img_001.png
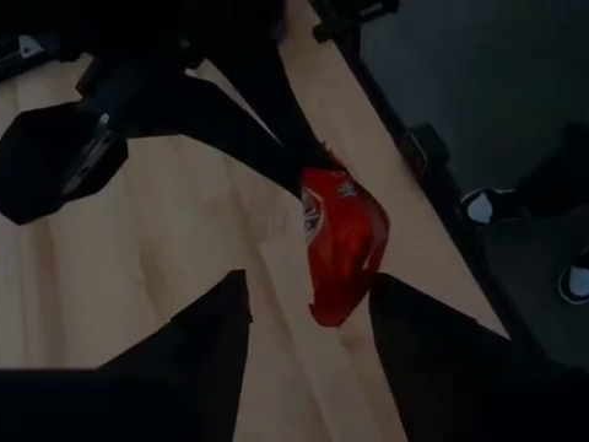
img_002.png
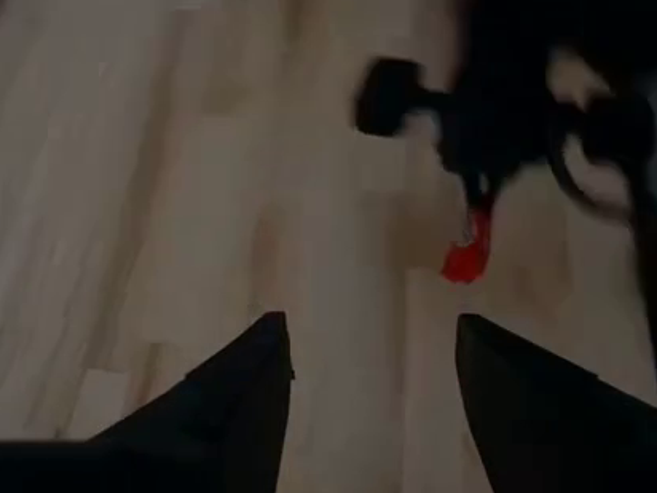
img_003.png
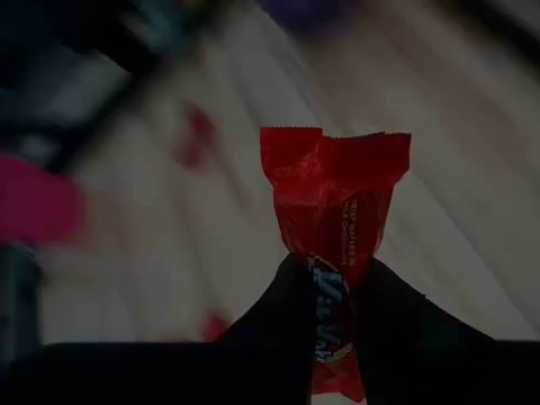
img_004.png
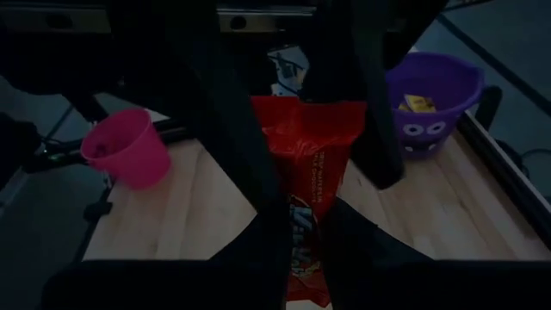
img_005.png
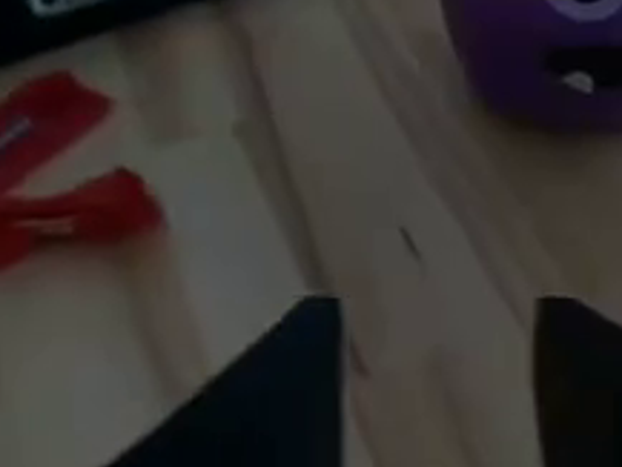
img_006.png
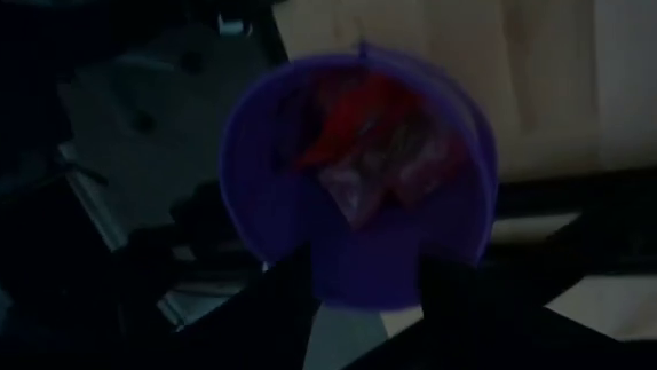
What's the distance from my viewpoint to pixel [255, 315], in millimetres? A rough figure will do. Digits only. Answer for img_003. 67
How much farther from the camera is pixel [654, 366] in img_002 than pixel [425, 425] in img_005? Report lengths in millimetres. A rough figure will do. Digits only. 66
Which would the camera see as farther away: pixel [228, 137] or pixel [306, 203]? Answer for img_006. pixel [306, 203]
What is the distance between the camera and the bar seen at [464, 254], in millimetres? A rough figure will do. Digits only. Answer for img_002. 453
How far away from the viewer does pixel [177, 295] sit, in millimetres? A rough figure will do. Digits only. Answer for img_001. 452
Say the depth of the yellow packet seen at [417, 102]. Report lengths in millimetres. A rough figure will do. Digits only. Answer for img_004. 484
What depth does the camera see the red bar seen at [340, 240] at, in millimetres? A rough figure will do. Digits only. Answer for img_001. 117
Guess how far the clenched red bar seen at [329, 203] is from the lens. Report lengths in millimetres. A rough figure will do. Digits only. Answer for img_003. 85
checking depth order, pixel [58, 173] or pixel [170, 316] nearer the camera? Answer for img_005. pixel [170, 316]
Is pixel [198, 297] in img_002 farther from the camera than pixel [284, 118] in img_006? Yep
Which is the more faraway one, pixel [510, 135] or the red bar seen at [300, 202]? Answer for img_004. pixel [510, 135]
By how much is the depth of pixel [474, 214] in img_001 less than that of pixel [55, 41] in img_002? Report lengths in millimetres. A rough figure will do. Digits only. 166
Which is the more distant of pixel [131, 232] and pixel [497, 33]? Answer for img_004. pixel [497, 33]
